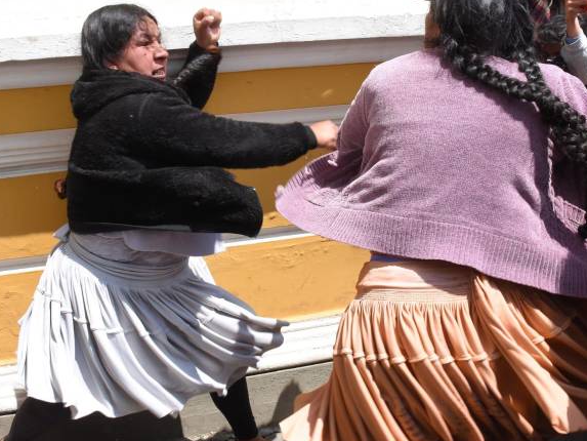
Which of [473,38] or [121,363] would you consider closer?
[473,38]

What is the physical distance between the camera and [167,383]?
10.3 ft

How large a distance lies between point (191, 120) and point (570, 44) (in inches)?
60.9

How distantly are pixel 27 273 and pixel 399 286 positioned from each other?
5.35 feet

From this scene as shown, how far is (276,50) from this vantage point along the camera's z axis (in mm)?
3605

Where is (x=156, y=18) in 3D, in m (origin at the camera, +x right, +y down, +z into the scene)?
(-0.47, -0.69, 3.27)

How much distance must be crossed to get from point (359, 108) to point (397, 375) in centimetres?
75

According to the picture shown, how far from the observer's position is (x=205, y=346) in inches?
123

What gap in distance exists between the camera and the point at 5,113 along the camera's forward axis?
3.43 m

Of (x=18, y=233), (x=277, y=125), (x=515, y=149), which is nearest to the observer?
(x=515, y=149)

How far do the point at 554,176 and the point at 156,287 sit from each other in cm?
133

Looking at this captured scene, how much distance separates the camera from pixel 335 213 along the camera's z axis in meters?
2.67

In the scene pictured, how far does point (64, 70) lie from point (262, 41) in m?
0.73

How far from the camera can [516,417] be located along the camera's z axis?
2496mm

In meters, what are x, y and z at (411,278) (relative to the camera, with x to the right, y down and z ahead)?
(0.32, 0.16, 2.55)

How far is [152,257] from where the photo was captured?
10.1 feet

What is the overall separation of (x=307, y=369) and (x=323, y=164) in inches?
47.9

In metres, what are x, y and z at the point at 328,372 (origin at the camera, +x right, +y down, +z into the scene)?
(0.14, 0.62, 3.84)

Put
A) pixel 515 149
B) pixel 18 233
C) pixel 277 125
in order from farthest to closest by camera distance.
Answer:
pixel 18 233 → pixel 277 125 → pixel 515 149

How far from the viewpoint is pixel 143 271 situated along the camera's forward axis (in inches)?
122

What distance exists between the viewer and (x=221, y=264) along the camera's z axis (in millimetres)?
3734

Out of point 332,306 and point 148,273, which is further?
point 332,306

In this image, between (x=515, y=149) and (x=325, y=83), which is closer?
(x=515, y=149)
